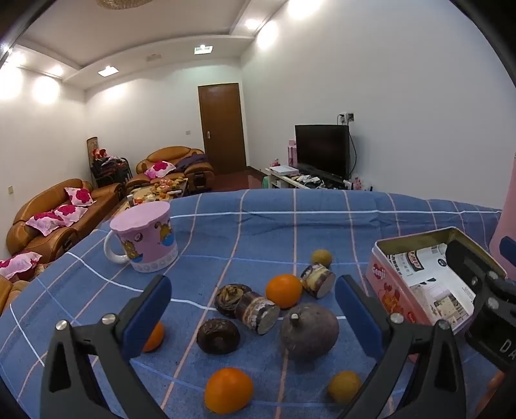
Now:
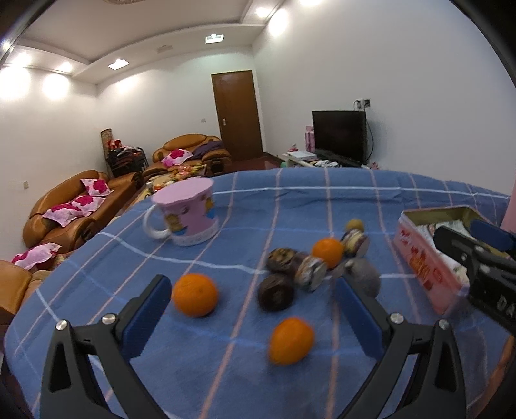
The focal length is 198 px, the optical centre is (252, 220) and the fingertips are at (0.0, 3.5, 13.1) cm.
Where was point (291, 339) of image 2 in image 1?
[225, 392]
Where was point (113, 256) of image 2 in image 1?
[77, 278]
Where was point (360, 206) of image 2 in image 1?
[330, 232]
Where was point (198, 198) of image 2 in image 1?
[151, 226]
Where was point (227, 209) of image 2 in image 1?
[189, 233]
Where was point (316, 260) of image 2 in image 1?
[265, 303]
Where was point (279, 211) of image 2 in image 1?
[240, 238]
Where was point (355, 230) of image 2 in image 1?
[318, 266]
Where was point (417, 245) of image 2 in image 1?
[390, 281]
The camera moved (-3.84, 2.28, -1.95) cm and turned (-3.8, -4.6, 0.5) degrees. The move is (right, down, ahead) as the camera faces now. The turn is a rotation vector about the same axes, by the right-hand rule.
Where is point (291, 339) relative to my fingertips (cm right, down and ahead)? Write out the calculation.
Same point in image 1: (225, 392)
Lens distortion: too large to triangulate
Depth by eye ≈ 12.3 cm
Right of the camera ≈ 2.8 cm
Down from the camera ≈ 8.7 cm
Offset = (right, down, depth) - fingertips = (2.8, 8.7, 12.3) - (0.0, 3.5, 13.1) = (2.8, 5.2, -0.8) cm
Would closing now pinch that exact spot? no
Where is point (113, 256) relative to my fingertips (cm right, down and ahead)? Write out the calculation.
Same point in image 1: (77, 278)
Lens distortion: too large to triangulate
Depth by eye ≈ 26.5 cm
Right of the camera ≈ -23.0 cm
Down from the camera ≈ 6.0 cm
Offset = (right, down, depth) - fingertips = (-23.0, 6.0, 26.5) - (0.0, 3.5, 13.1) = (-23.0, 2.5, 13.4) cm
Would closing now pinch that exact spot? no
